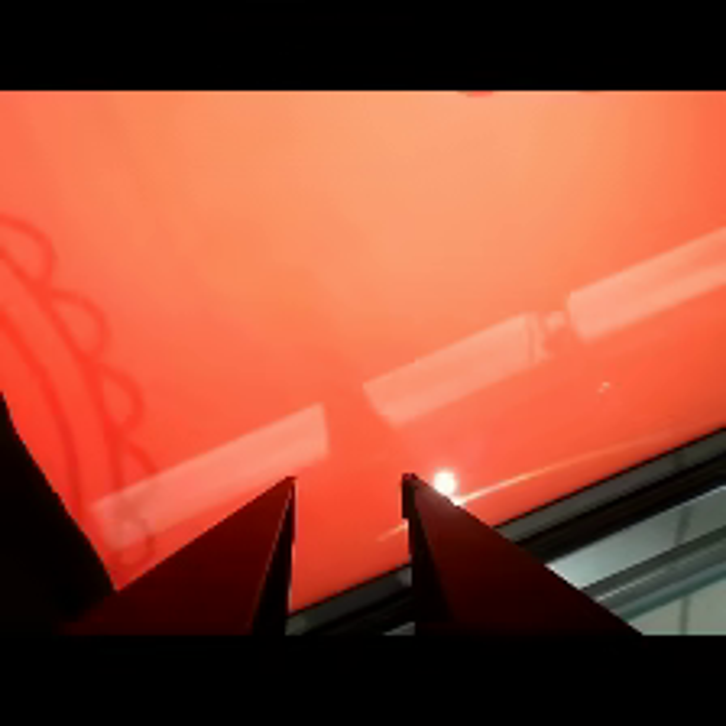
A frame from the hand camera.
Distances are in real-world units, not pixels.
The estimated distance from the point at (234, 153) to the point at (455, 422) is 168 millimetres.
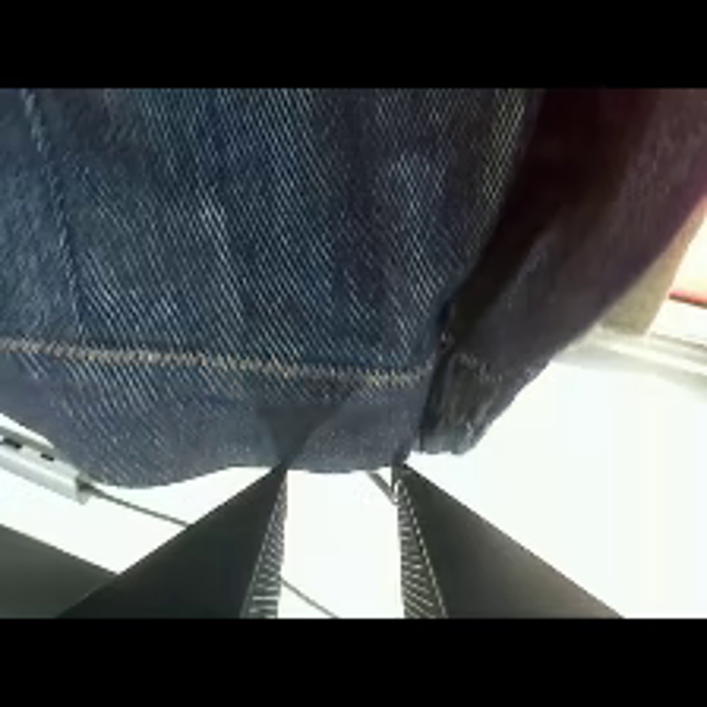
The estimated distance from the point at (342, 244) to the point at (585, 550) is 223 millimetres.
